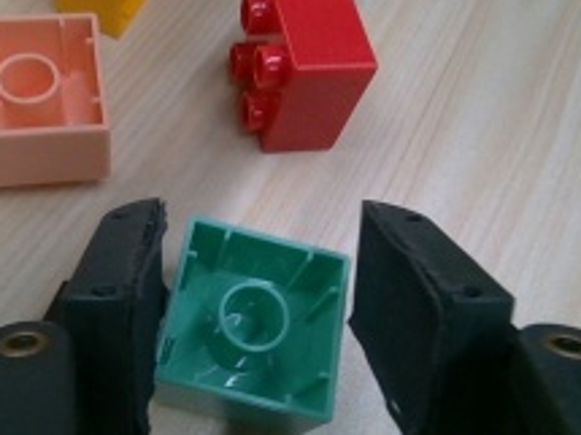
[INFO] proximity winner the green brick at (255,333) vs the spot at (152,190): the green brick at (255,333)
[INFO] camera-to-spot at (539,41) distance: 7.7 in
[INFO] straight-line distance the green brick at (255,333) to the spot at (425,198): 2.7 in
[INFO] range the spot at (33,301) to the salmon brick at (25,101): 1.6 in
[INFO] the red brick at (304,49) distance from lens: 4.9 in
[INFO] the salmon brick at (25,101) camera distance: 4.4 in
